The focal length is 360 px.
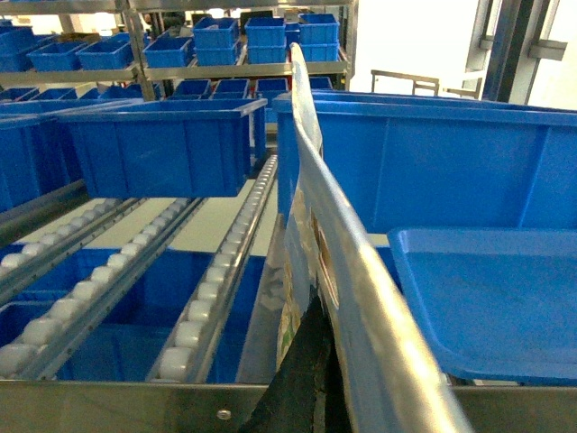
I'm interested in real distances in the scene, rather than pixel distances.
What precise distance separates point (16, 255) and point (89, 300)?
18.5 centimetres

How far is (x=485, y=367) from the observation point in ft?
0.913

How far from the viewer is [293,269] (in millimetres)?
123

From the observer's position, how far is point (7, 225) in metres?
0.576

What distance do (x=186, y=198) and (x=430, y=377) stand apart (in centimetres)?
69.9

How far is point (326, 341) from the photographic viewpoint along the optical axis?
0.077 m

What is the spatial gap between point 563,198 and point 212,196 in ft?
1.840

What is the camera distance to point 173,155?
26.50 inches

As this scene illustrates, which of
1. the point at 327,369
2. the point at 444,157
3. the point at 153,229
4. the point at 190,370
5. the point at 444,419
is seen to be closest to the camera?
the point at 444,419

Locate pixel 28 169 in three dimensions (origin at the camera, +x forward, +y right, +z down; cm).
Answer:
(66.9, -50.5, -10.3)

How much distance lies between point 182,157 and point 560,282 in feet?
1.982

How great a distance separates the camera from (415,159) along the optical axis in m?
0.430

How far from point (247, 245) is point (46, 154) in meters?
0.488

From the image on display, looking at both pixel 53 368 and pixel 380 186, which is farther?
pixel 380 186

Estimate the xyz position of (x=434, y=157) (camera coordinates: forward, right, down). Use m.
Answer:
(0.430, 0.161, -0.079)

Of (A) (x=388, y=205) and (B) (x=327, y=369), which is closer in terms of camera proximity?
(B) (x=327, y=369)

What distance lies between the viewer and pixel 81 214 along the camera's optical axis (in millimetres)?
699

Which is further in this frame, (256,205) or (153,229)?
(256,205)

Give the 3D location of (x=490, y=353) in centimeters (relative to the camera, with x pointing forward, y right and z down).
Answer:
(29.7, 15.8, 10.6)

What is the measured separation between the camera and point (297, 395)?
0.064 meters

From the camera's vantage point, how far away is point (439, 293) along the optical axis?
1.202 feet

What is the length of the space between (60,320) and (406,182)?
15.90 inches

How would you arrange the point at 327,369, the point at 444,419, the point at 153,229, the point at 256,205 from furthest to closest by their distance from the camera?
the point at 256,205
the point at 153,229
the point at 327,369
the point at 444,419
